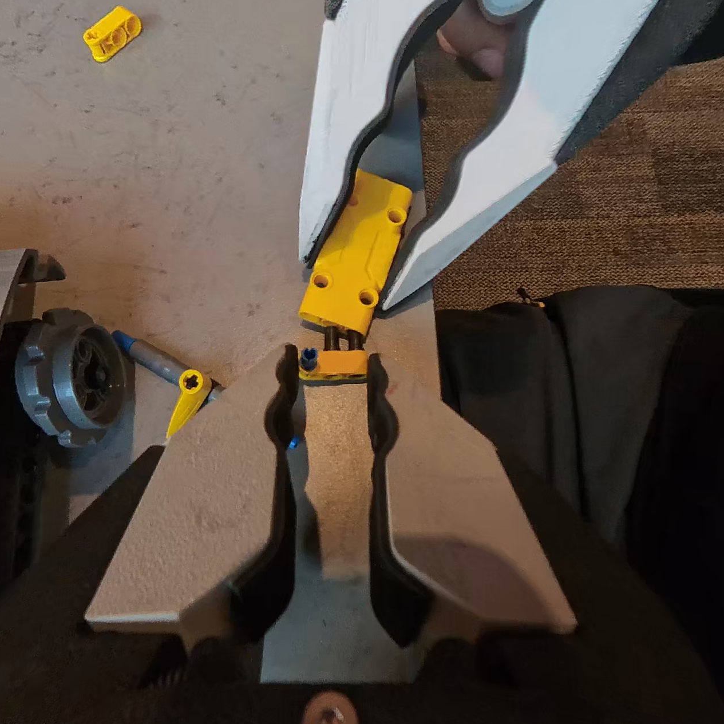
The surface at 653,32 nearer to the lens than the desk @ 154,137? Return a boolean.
True
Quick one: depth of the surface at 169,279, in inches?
The surface at 169,279 sits about 6.5 inches away.
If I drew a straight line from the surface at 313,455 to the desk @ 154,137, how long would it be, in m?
About 0.139 meters, straight-line.
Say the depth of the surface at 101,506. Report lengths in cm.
The camera is 7.6 centimeters from the surface at 101,506.
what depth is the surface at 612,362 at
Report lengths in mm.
The camera is 266 millimeters from the surface at 612,362.
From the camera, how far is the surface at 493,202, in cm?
Roughly 14.0 centimeters from the viewpoint.
